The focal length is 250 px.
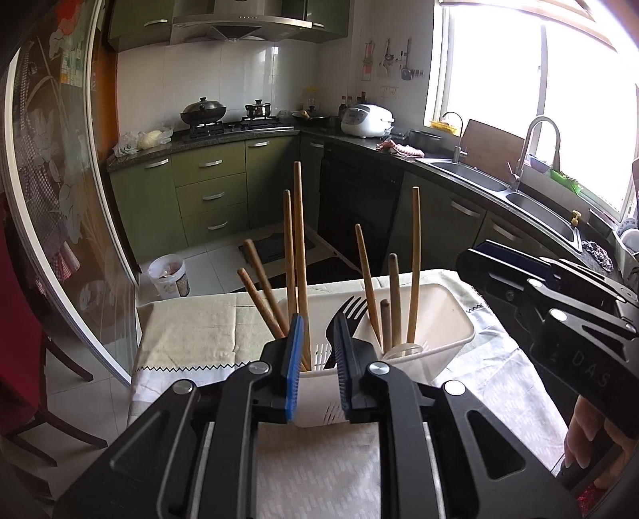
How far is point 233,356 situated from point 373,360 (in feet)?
0.874

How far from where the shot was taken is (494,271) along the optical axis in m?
0.102

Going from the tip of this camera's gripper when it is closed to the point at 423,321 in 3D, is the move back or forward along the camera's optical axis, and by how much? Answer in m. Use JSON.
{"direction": "forward", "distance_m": 0.075}

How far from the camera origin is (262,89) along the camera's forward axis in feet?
5.401

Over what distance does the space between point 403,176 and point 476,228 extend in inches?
15.41

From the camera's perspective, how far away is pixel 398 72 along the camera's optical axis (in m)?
1.264

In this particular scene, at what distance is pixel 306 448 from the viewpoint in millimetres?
210

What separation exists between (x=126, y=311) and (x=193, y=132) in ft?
3.908

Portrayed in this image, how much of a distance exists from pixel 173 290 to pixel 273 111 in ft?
5.395

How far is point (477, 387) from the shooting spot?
26.0cm

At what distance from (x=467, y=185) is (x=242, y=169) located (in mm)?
1294

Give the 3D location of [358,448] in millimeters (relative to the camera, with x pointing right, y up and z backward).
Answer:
(44, -205, -210)

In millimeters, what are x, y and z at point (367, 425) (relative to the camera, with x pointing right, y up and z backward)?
(57, -187, -232)

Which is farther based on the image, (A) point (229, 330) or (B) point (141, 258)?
(B) point (141, 258)

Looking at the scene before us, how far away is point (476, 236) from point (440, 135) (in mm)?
851

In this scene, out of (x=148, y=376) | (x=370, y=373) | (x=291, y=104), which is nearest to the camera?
(x=370, y=373)

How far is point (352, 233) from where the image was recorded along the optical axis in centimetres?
143.0

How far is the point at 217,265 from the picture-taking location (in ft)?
5.111

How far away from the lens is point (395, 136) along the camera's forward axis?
1.280 meters

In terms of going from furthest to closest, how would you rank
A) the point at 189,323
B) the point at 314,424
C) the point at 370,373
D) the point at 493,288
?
the point at 189,323, the point at 314,424, the point at 493,288, the point at 370,373

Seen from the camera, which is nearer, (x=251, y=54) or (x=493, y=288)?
(x=493, y=288)

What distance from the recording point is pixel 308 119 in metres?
1.557

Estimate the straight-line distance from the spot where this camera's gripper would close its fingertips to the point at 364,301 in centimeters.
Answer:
6.6

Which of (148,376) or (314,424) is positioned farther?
(148,376)

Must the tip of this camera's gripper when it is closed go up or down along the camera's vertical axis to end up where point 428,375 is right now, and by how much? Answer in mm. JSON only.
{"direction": "down", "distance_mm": 59}

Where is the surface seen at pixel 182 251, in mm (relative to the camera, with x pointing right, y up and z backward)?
(-945, 72, -1542)

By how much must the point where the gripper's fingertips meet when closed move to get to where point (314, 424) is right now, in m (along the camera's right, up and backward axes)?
(-0.003, -0.139, -0.091)
